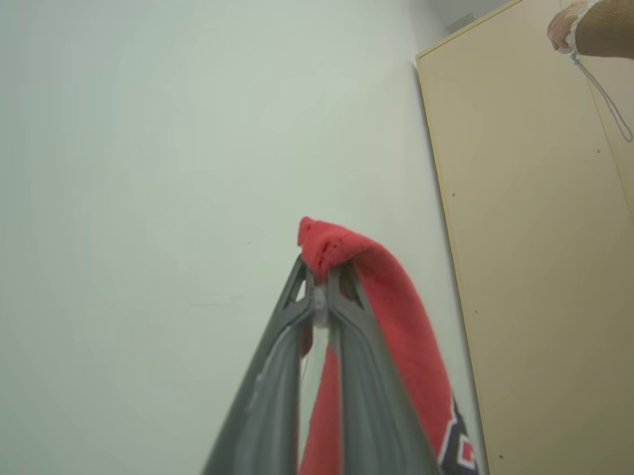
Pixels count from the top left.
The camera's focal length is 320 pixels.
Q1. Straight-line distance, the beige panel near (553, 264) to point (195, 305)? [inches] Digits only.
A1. 33

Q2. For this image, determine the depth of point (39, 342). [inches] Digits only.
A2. 15

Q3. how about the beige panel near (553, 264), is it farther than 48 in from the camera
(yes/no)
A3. No

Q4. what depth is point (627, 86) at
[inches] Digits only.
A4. 28

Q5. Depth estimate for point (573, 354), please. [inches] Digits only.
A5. 28

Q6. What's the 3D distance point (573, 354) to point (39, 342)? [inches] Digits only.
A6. 40

